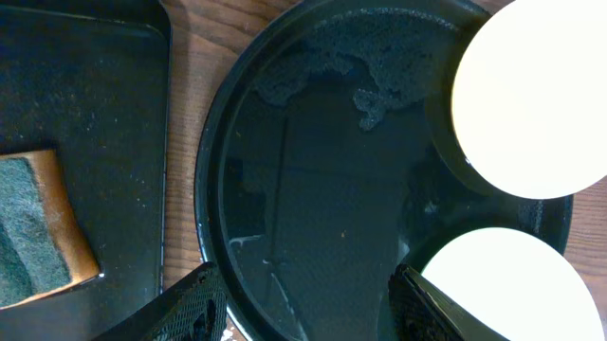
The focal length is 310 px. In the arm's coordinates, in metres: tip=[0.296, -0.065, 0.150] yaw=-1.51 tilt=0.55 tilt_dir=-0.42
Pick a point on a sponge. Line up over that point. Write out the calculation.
Sponge: pixel (47, 260)
Spot straight below the gripper: (249, 217)
Gap right in the picture: about -0.128 m
Gap up in the picture: about -0.021 m
Picture right, in the arm's axes = (cos(yaw), sin(yaw)) = (cos(-1.51), sin(-1.51)) = (0.061, -0.998)
Picture up, in the arm's axes = (-sin(yaw), cos(yaw)) = (0.998, 0.061)
Move = gap right * picture right + gap up * picture up = -0.128 * (0.061, -0.998) + (-0.021) * (0.998, 0.061) = (-0.029, 0.126) m
Goal = tip + move = (0.296, -0.065) + (-0.029, 0.126) = (0.267, 0.061) m
Distance to move = sqrt((-0.029)^2 + 0.126^2) = 0.129 m
Lined up to begin with (within 0.02 m)? 0.129 >= 0.02, so no
